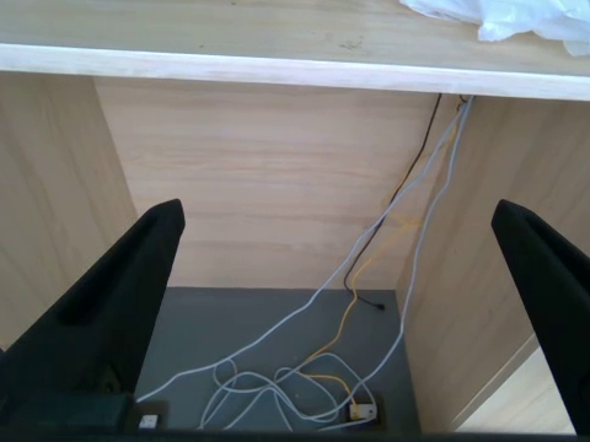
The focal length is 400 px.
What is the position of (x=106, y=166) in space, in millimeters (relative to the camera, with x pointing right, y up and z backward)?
(-392, 113, -883)

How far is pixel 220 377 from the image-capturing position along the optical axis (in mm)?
1106

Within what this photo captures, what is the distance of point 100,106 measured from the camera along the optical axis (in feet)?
2.792

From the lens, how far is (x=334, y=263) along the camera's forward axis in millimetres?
1196

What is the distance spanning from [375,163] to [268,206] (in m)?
0.287

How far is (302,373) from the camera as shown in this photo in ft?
3.647

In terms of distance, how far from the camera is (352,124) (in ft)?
2.867

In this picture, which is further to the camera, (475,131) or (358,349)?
(358,349)

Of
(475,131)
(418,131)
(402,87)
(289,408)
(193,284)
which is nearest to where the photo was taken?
(402,87)

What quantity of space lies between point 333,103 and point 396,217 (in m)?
0.366

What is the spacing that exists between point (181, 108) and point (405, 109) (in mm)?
458

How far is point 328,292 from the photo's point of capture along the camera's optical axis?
4.173 feet

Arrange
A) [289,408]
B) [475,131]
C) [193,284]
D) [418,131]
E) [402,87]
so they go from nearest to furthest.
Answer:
1. [402,87]
2. [475,131]
3. [418,131]
4. [289,408]
5. [193,284]

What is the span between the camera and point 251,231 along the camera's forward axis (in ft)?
3.629

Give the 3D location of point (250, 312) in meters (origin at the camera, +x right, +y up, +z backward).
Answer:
(-0.129, -0.274, -1.228)

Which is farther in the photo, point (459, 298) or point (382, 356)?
point (382, 356)

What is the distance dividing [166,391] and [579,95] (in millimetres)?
1104

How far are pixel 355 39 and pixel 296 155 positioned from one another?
624 mm

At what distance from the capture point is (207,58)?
10.51 inches

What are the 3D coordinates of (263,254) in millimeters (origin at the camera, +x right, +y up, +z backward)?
(-85, -98, -1172)

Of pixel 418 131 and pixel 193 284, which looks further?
pixel 193 284

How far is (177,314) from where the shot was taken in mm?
1219

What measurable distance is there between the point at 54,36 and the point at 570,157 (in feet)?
1.927
